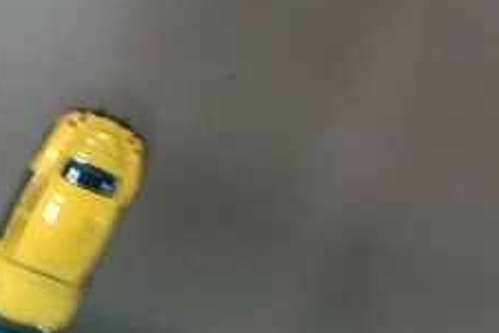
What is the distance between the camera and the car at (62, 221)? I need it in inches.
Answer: ~14.8 inches.
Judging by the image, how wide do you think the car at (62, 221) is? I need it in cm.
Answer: ~4.5 centimetres.
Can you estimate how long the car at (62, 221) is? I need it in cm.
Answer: ~10.3 centimetres.
